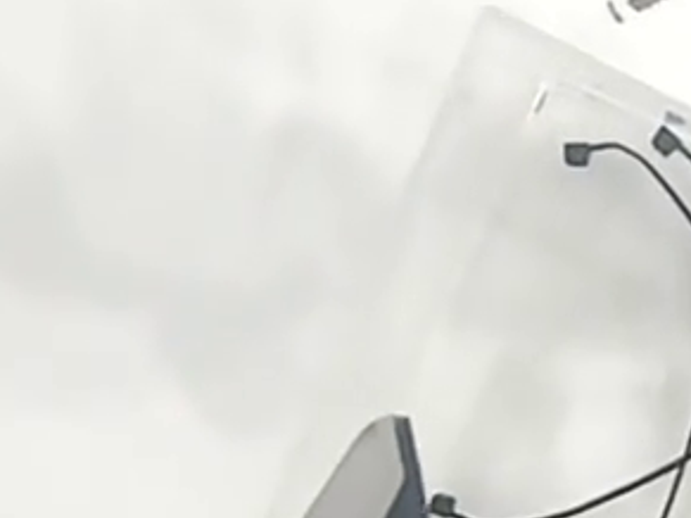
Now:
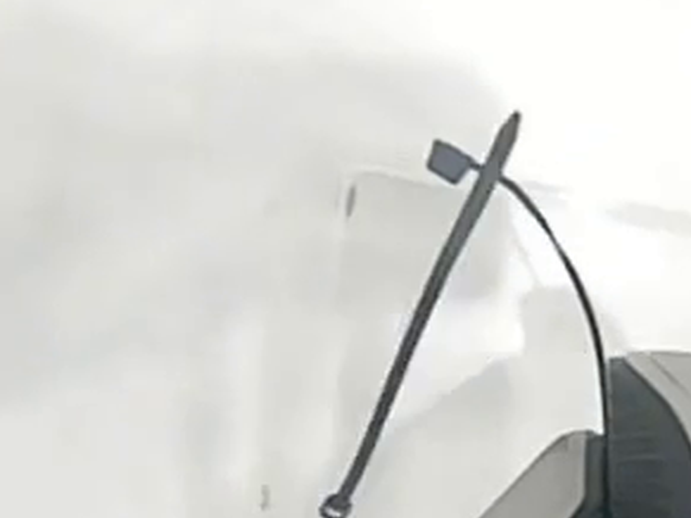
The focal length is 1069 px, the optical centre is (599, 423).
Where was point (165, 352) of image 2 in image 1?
[389, 383]
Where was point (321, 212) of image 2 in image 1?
[511, 256]
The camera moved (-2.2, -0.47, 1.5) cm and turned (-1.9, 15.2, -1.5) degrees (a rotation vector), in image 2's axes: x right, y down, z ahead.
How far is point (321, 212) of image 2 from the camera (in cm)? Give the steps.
Same point in image 1: (511, 256)
Lens distortion: small
Corrected for the turn = (511, 256) rotated by (1.9, -15.2, 1.5) degrees = (216, 202)
Disparity in x = 216 - 321 = -105 px
Pixels from centre = 216 - 599 = -383 px
Depth = (focal length × move right - pixels from centre × move ahead) / disparity = (1069 × (-2.2) - (-383) × 1.5) / (-105) = (-2351.8 - (-574.5)) / (-105) = -1777.3 / (-105) = 16.9 cm
